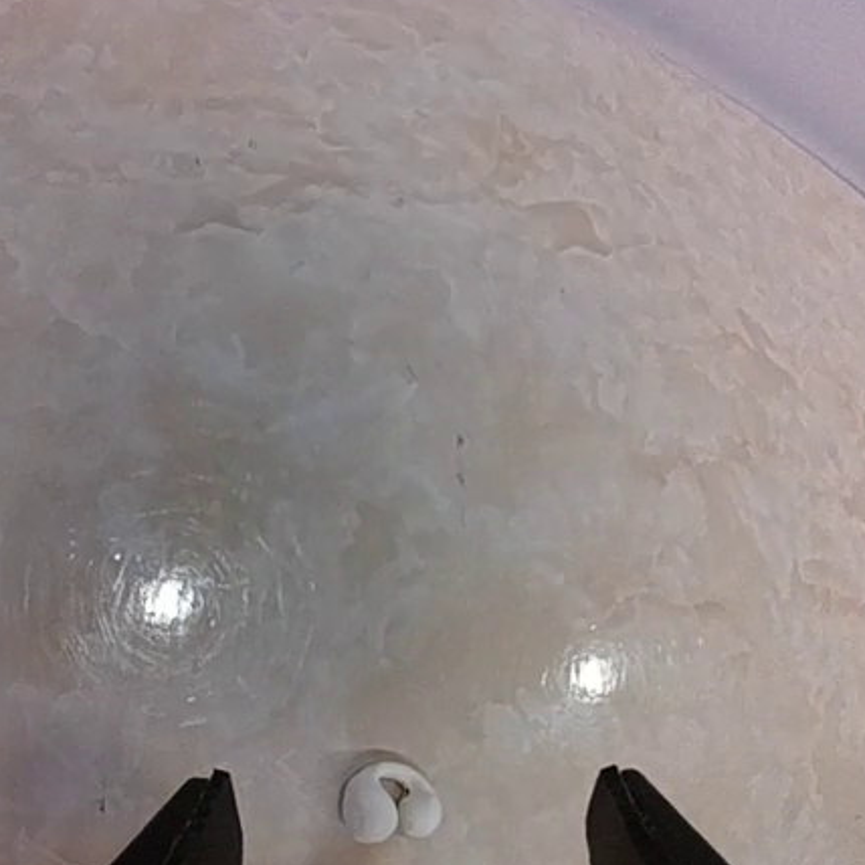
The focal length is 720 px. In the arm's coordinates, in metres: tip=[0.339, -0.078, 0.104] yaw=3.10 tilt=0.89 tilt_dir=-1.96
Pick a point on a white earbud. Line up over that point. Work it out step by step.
White earbud: pixel (372, 809)
Going straight down, the gripper lands at: (274, 768)
Gap right in the image: about 0.027 m
Gap up in the image: about -0.012 m
Image right, in the arm's axes = (cos(yaw), sin(yaw)) = (cos(3.10), sin(3.10)) = (-0.999, 0.042)
Image up, in the arm's axes = (-sin(yaw), cos(yaw)) = (-0.042, -0.999)
Move = gap right * image right + gap up * image up = 0.027 * (-0.999, 0.042) + (-0.012) * (-0.042, -0.999) = (-0.026, 0.013) m
Target = tip + move = (0.339, -0.078) + (-0.026, 0.013) = (0.313, -0.065) m
Length of the move = sqrt((-0.026)^2 + 0.013^2) = 0.029 m
Lined up to begin with (within 0.02 m)? 0.029 >= 0.02, so no
